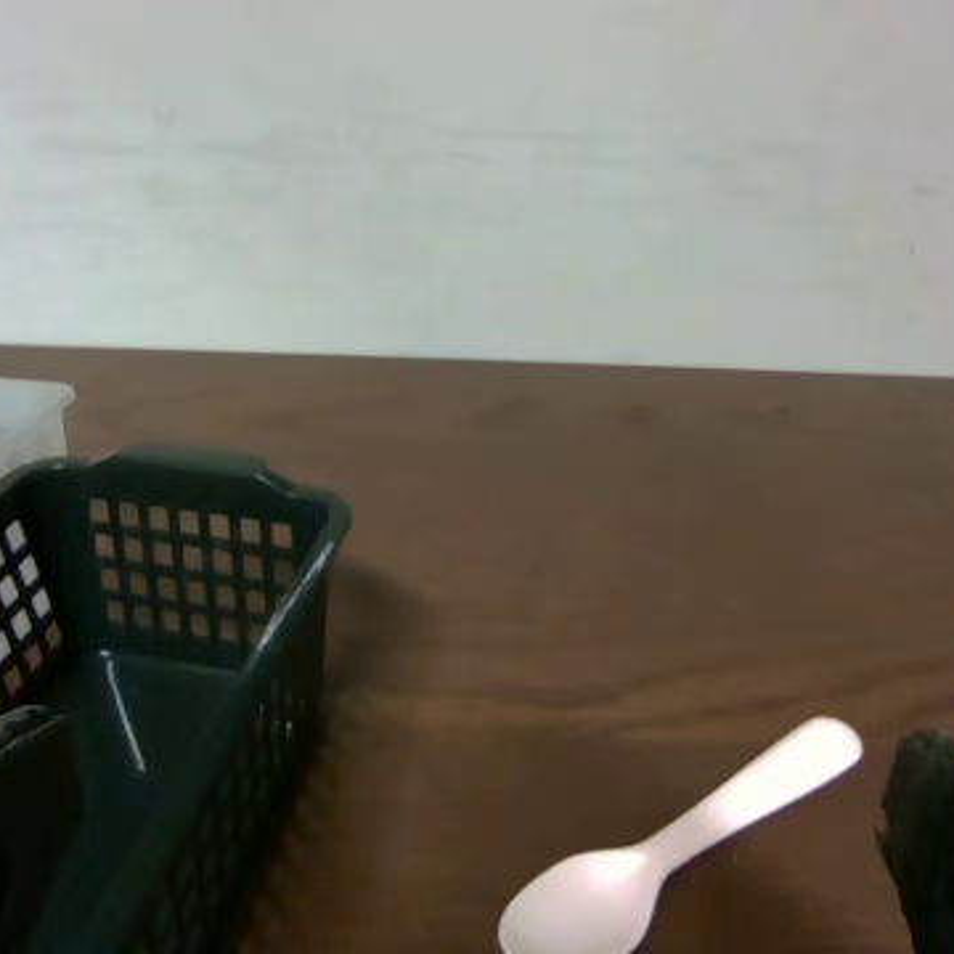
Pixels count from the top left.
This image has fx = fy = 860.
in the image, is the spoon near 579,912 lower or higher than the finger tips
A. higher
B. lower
B. lower
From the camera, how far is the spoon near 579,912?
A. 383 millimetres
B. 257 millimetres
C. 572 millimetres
B. 257 millimetres
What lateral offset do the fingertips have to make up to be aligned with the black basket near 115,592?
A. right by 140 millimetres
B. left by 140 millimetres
B. left by 140 millimetres
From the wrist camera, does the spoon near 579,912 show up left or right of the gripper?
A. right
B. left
A. right
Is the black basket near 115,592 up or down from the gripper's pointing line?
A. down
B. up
A. down
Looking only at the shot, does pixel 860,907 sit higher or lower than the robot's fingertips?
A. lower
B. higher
A. lower
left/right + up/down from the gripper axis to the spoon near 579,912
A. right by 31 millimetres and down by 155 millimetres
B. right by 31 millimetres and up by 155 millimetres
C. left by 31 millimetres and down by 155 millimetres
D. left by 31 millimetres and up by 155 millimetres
A. right by 31 millimetres and down by 155 millimetres
